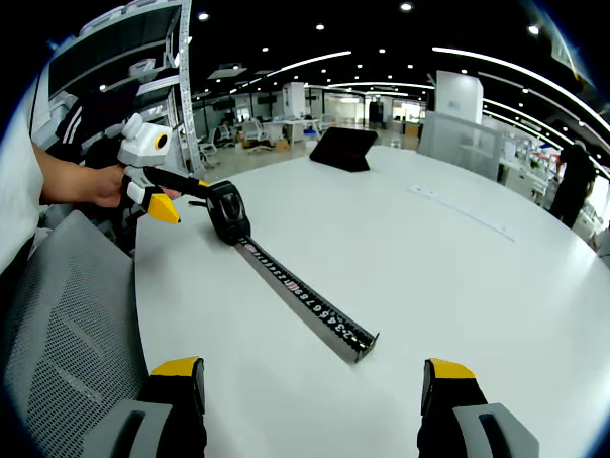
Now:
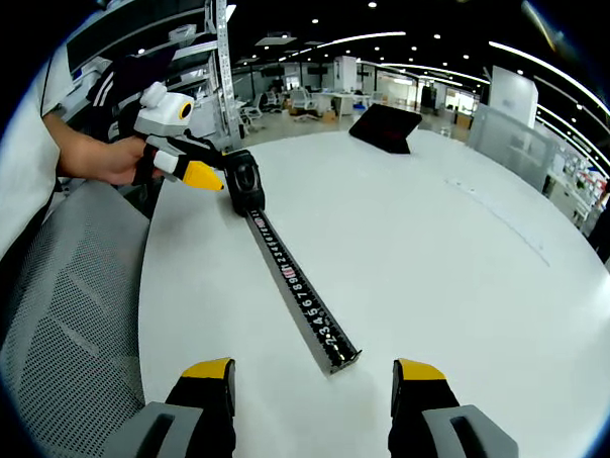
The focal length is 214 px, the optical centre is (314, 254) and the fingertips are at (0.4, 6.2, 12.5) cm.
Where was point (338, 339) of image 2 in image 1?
[354, 331]
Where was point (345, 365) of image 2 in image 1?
[367, 352]
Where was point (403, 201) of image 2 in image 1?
[374, 212]
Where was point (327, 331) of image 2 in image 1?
[342, 327]
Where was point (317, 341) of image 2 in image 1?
[337, 337]
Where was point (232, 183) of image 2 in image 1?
[218, 213]
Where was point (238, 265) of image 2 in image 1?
[239, 287]
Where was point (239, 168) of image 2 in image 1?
[225, 197]
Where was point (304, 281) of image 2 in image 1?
[309, 291]
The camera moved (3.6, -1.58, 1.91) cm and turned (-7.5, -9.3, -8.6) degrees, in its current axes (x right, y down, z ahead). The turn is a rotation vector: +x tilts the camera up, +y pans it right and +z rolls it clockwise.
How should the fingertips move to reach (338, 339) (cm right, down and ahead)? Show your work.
Same point in image 1: (354, 331)
Lens distortion: small
With the camera's turn undone = (354, 331) rotated by (7.5, 9.3, 8.6) degrees = (379, 311)
Parallax in x = 379 − 338 = 41 px
Pixels from centre = 379 − 314 = 65 px
Depth = (focal length × move right − pixels from centre × move ahead) ÷ parallax = (214 × 3.6 − 65 × 1.91) ÷ 41 = (770.4 − 124.15) ÷ 41 = 646.25 ÷ 41 = 15.8 cm
Right of the camera ≈ 1.9 cm
Down from the camera ≈ 6.7 cm
Offset = (right, down, depth) − fingertips = (1.9, 6.7, 15.8) − (0.4, 6.2, 12.5) = (1.5, 0.5, 3.3) cm
Between the fingers? no
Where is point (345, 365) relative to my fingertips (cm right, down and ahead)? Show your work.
Same point in image 1: (367, 352)
Lens distortion: significant, but it mostly cancels in the depth
With the camera's turn undone = (367, 352) rotated by (7.5, 9.3, 8.6) degrees = (388, 333)
Parallax in x = 388 − 345 = 43 px
Pixels from centre = 388 − 314 = 74 px
Depth = (focal length × move right − pixels from centre × move ahead) ÷ parallax = (214 × 3.6 − 74 × 1.91) ÷ 43 = (770.4 − 141.34) ÷ 43 = 629.06 ÷ 43 = 14.6 cm
Right of the camera ≈ 2.4 cm
Down from the camera ≈ 8.4 cm
Offset = (right, down, depth) − fingertips = (2.4, 8.4, 14.6) − (0.4, 6.2, 12.5) = (2.0, 2.2, 2.1) cm
Between the fingers? no
